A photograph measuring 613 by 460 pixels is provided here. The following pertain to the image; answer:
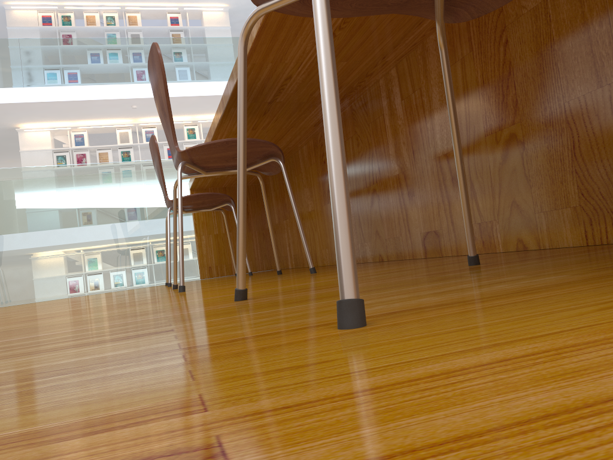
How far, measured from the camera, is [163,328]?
46cm

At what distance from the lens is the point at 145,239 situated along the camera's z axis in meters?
3.20

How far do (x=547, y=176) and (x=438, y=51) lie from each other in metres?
0.47

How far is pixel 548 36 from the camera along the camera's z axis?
0.97 m

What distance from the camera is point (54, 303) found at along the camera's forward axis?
2056 millimetres

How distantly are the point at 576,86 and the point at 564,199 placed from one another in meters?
0.20

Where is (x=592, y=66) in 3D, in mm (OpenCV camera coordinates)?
(476, -272, 882)

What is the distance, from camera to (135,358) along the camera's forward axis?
0.30 metres

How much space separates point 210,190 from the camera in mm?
3304

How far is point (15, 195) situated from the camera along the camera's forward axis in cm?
298

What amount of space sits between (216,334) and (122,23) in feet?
40.9

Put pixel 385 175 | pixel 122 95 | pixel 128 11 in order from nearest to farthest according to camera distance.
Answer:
pixel 385 175 < pixel 122 95 < pixel 128 11

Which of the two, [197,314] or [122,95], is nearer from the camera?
[197,314]

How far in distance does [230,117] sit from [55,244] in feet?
5.73

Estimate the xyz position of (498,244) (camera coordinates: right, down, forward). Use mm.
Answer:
(423, 31, 1171)

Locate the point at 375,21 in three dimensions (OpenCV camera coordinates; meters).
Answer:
(0.16, -0.48, 1.21)

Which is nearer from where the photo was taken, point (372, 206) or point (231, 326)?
point (231, 326)

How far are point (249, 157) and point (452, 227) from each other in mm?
610

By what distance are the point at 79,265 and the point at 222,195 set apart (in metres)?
1.18

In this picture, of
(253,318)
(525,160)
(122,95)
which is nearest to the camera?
(253,318)

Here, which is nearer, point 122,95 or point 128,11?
point 122,95

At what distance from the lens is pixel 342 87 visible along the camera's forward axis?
5.43 ft

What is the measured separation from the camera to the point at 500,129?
1123 mm
